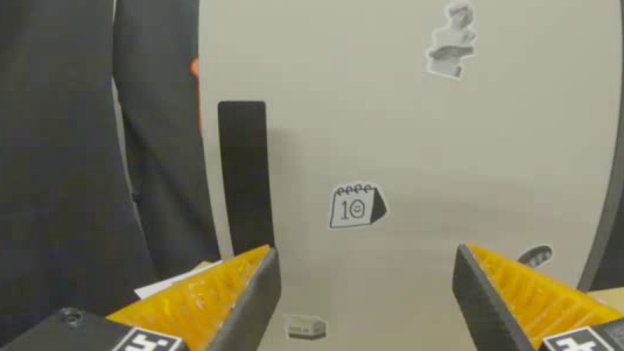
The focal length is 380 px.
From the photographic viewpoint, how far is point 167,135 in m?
0.951

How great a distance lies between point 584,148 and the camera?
9.53 inches

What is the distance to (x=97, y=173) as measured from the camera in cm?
90.5

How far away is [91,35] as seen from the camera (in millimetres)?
828

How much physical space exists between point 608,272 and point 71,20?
1.630 meters

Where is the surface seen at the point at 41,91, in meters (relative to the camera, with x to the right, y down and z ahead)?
(-0.705, -0.193, 0.752)

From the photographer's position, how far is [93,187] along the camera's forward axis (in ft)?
2.955

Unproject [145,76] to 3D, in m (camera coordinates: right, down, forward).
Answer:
(-0.465, -0.285, 0.923)

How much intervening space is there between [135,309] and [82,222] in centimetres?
97.0

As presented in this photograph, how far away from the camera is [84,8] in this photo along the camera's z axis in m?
0.791

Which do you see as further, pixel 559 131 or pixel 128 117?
pixel 128 117

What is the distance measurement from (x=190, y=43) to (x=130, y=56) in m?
0.207

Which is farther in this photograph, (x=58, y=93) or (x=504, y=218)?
(x=58, y=93)

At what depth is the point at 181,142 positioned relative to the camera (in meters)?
0.948

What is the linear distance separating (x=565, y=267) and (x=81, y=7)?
117.0 cm

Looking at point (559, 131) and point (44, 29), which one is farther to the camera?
point (44, 29)

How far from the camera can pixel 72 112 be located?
2.726 ft

